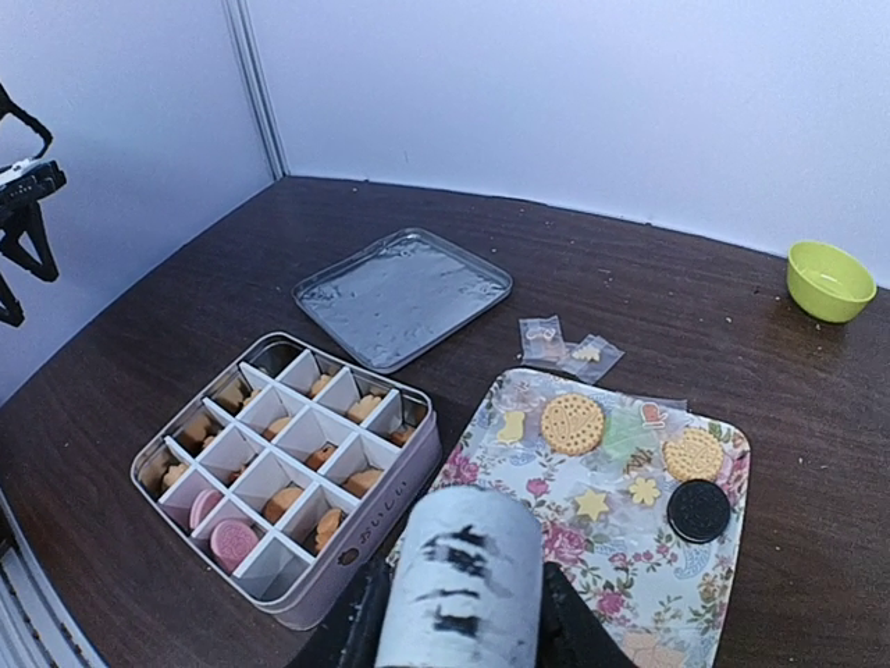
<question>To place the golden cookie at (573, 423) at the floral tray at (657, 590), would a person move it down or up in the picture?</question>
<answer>Down</answer>
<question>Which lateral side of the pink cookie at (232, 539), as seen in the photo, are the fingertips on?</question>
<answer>Right</answer>
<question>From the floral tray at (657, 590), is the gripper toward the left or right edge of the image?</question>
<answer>Left</answer>
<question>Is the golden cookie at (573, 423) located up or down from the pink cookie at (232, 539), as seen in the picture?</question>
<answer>Up</answer>
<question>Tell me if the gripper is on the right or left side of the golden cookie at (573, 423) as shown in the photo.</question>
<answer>Left</answer>
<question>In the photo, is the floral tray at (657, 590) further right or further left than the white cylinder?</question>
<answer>Right</answer>
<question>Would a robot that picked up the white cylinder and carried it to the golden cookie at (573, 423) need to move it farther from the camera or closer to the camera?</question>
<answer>Farther</answer>
